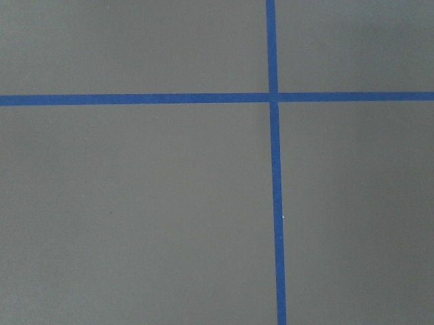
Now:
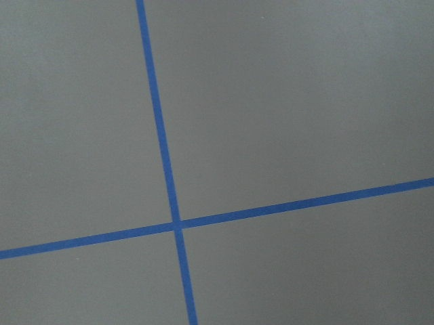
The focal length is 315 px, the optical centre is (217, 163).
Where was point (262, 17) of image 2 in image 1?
out of view
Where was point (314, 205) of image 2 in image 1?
[425, 100]
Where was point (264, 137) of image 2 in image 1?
[388, 18]
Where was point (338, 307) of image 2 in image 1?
[431, 206]
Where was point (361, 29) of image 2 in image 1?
out of view
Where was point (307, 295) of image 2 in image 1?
[405, 190]
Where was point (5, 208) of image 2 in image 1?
[89, 46]
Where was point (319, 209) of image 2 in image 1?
[430, 105]
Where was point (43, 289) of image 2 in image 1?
[129, 147]
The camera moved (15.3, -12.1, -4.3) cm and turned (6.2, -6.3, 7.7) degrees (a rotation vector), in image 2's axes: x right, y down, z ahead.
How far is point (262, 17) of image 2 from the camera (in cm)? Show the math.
Match in image 1: out of view, so can't triangulate
Depth ≈ 40.7 cm
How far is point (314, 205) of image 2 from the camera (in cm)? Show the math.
Match in image 1: (425, 100)
Lens distortion: small
With the camera's turn undone = (425, 100) rotated by (-6.2, 6.3, -7.7) degrees = (464, 100)
Shift in x = 464 − 314 = 150 px
Pixels from centre = 464 − 217 = 247 px
Depth = (focal length × move right − pixels from centre × move ahead) ÷ shift = (315 × 15.3 − 247 × (-4.3)) ÷ 150 = (4819.5 − (-1062.1)) ÷ 150 = 5881.6 ÷ 150 = 39.2 cm
